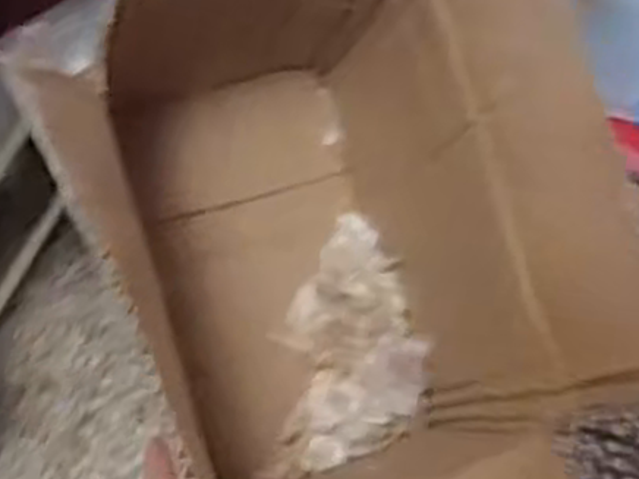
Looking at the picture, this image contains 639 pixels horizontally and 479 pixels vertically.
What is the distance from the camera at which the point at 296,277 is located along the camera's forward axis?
57.1 centimetres

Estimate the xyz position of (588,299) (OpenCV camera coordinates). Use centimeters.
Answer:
(9.2, 2.0, 39.3)

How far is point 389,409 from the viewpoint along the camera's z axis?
0.53 metres

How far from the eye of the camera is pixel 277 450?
52.6 centimetres

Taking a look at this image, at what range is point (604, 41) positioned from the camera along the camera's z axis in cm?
146.1

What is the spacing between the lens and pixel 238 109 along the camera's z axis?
1.862ft

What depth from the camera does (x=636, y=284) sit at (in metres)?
0.37

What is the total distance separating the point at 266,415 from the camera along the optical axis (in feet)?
1.73

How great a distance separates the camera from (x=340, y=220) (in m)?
0.56

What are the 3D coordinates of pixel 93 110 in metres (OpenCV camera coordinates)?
(-0.082, -0.047, 0.393)

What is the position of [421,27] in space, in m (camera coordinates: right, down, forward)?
(0.042, -0.088, 0.462)

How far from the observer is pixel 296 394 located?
53.4 cm
